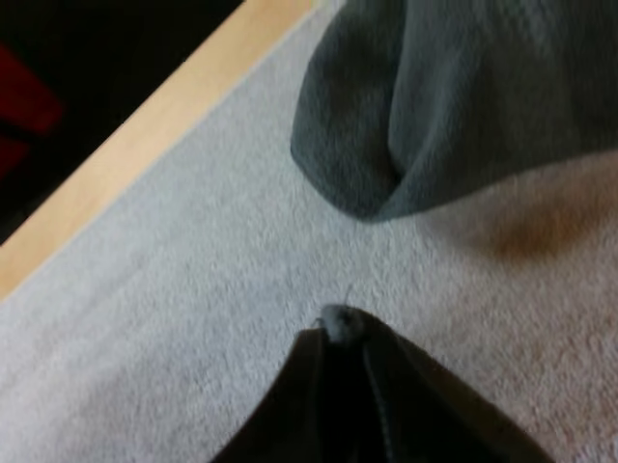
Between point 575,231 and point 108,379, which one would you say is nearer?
point 575,231

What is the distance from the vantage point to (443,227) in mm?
281

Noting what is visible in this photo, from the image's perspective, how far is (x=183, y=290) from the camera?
0.374 m

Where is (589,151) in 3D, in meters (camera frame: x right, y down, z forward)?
(0.114, -0.037, 0.247)

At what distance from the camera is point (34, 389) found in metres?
0.441

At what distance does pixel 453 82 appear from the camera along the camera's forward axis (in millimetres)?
238

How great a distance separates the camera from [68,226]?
1.531 feet

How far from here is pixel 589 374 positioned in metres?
0.231

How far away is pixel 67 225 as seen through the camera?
46.8 centimetres

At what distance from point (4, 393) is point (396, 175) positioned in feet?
1.214

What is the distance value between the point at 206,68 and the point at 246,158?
0.286 feet

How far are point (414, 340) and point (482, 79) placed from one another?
0.392 feet

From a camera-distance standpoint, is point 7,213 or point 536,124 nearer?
point 536,124

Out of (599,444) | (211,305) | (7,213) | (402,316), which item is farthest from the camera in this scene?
(7,213)

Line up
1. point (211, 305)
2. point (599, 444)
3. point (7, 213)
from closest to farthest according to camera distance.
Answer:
point (599, 444), point (211, 305), point (7, 213)

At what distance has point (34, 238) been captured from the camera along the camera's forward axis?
491mm

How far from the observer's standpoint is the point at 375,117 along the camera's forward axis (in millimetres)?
276

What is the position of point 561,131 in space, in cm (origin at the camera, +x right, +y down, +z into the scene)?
(10.0, -4.5, 24.2)

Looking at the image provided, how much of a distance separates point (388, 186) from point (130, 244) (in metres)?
0.220

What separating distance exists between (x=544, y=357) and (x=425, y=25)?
0.481 ft

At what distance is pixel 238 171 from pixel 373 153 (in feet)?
0.387

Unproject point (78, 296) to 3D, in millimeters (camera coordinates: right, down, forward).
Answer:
(-175, 41, 437)
